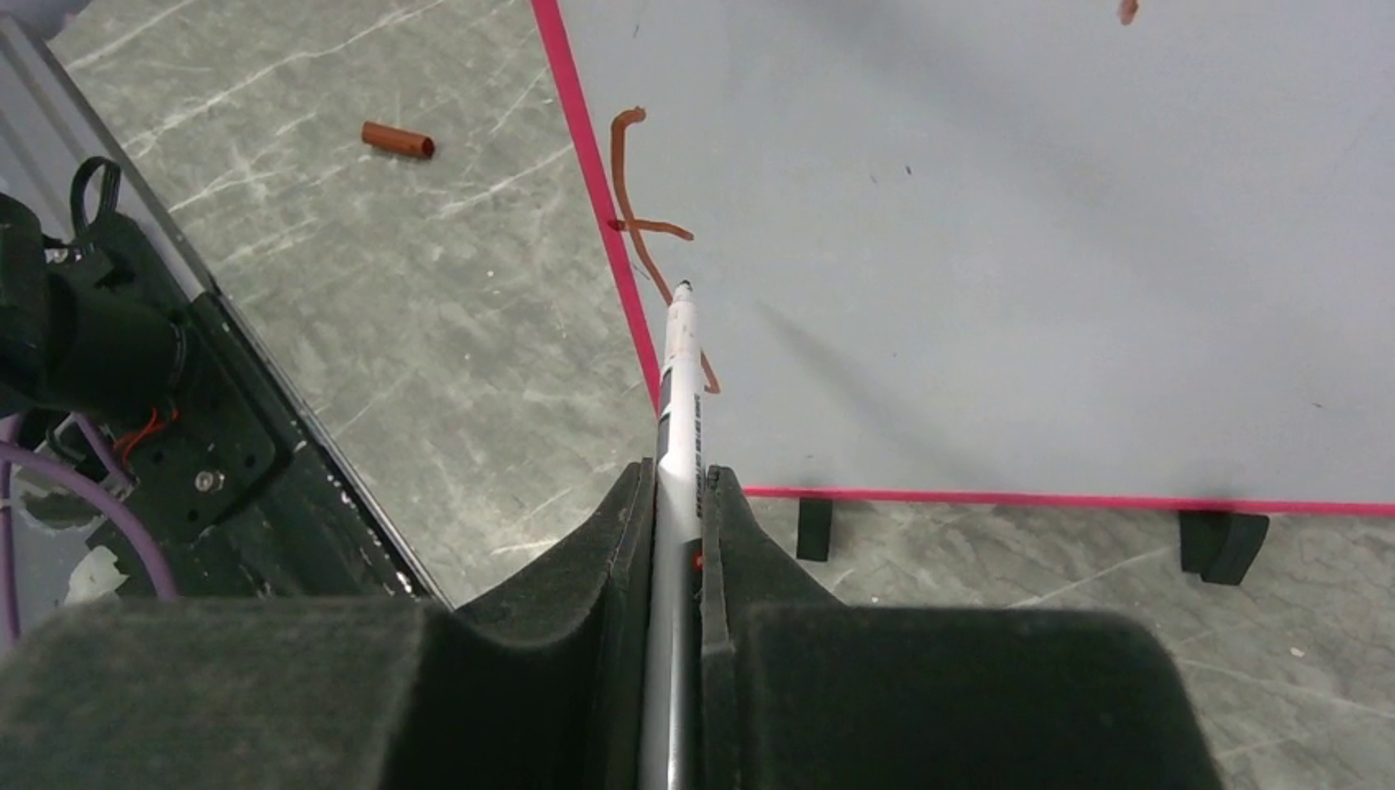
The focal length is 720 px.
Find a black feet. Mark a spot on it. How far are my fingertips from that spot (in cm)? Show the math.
Where the fingertips would meet: at (682, 481), depth ≈ 14.9 cm
Black feet: at (1223, 535), depth ≈ 25.5 cm
Ahead = object depth - fingertip depth = 25.5 - 14.9 = 10.6 cm
Right of the fingertips ≈ 19.1 cm
Down from the fingertips ≈ 3.3 cm
Total distance = √(ahead² + right² + down²) = √(10.6² + 19.1² + 3.3²) = 22.1 cm
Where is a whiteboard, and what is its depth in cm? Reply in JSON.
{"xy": [1033, 209], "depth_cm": 18.0}
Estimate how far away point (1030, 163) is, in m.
0.171
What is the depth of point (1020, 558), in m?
0.293
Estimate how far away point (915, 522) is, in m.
0.303
